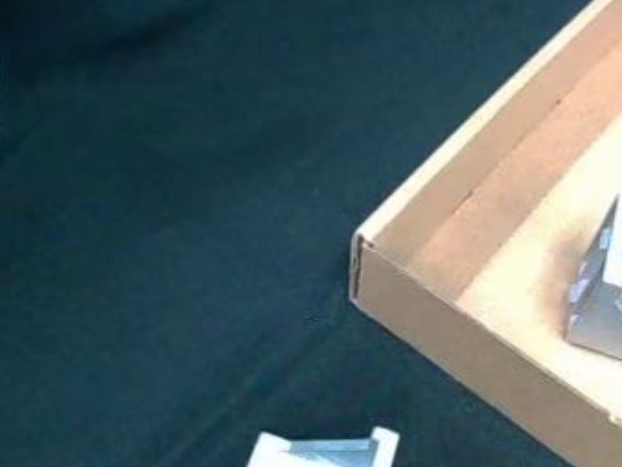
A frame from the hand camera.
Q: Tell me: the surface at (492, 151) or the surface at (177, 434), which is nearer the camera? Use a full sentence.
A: Comparing the surface at (492, 151) and the surface at (177, 434), the smaller distance from the camera belongs to the surface at (177, 434).
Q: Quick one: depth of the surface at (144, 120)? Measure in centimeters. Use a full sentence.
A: The z-distance from the camera to the surface at (144, 120) is 29.2cm.
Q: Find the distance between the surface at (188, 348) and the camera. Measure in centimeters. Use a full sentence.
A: The surface at (188, 348) lies at roughly 23.5cm from the camera.
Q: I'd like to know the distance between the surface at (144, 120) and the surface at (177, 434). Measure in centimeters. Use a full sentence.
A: Going straight from the surface at (144, 120) to the surface at (177, 434) covers 13.3cm.
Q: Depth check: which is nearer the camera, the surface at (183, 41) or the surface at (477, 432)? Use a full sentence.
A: The nearer to the camera, of the surface at (183, 41) and the surface at (477, 432), is the surface at (477, 432).
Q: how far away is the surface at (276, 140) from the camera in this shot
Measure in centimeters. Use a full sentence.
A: From where the picture was taken, the surface at (276, 140) is about 28.8cm away.
